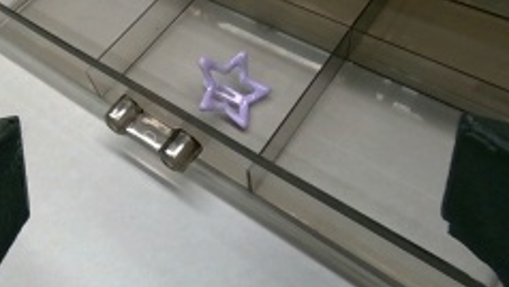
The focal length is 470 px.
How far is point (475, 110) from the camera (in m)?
0.163
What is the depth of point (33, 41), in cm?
18.6
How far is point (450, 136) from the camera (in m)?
0.159
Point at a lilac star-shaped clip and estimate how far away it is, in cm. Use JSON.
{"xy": [221, 99], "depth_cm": 18.0}
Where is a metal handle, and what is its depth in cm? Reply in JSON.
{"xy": [167, 140], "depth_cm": 15.1}
